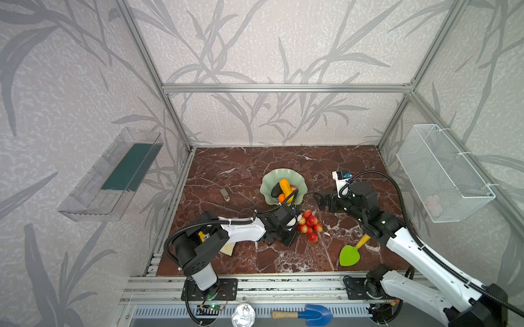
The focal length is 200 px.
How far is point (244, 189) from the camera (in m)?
1.04
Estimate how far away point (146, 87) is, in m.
0.88
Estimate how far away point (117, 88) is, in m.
0.72
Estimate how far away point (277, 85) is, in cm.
97.0
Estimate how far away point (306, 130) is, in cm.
120.1
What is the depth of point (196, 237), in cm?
49.0
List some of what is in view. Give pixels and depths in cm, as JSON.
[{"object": "green toy spatula yellow handle", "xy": [349, 256], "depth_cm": 83.4}, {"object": "silver metal can top", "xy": [242, 314], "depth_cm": 66.1}, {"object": "blue toy shovel wooden handle", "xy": [316, 315], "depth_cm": 70.6}, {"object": "small grey block", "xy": [225, 193], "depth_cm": 98.6}]
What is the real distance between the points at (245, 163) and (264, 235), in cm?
57.5
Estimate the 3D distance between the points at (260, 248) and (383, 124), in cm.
96.2
